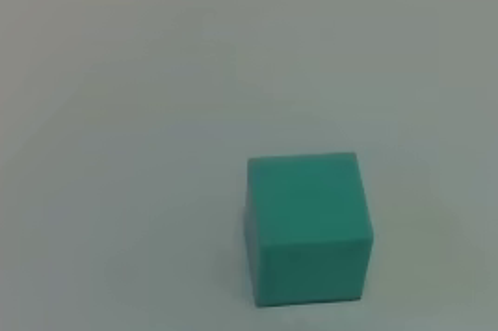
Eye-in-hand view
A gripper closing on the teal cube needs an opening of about 4.0 cm.
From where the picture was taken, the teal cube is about 34.3 cm away.
